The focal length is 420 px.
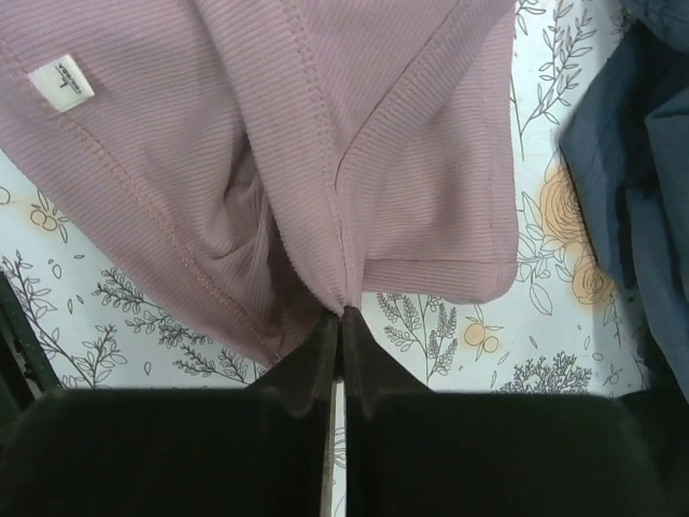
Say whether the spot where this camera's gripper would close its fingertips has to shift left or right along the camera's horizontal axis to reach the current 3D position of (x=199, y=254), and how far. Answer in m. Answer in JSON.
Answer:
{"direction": "left", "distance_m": 0.048}

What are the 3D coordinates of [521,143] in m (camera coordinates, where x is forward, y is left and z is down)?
(0.178, -0.075, -0.051)

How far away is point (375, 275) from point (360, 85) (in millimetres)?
71

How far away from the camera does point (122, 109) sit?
0.412 feet

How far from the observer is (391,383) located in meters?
0.081

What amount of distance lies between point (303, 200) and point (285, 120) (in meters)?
0.023

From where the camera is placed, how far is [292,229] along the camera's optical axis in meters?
0.128

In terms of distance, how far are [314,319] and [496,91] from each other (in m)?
0.111

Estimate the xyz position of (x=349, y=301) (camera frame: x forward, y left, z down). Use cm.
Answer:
(14.2, -0.1, 1.3)

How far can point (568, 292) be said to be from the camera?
204 millimetres

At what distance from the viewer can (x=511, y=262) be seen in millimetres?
163

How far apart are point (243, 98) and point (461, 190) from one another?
8.5 cm

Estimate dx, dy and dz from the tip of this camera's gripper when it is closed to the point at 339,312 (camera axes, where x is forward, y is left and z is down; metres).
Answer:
(-0.015, 0.000, -0.003)

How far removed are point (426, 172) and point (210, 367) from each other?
11.9cm

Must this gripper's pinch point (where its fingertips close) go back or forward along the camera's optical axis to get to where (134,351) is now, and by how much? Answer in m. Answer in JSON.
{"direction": "forward", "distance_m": 0.019}

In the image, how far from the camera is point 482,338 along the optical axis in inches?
7.93

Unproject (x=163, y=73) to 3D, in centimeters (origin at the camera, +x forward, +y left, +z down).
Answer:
(12.2, 5.3, -5.5)

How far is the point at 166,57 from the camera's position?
0.119m

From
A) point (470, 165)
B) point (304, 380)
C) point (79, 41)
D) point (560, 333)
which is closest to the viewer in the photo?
point (304, 380)

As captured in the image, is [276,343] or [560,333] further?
[560,333]

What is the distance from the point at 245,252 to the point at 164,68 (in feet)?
0.197

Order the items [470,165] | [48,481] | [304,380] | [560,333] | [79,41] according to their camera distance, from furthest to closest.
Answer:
[560,333] > [470,165] > [79,41] > [304,380] > [48,481]

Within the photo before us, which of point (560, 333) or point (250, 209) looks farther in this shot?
point (560, 333)

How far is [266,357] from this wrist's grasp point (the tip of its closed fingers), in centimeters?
3.5

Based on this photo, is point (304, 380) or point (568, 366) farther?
point (568, 366)

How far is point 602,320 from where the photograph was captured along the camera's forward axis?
21.3 cm

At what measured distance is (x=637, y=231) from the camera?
178mm
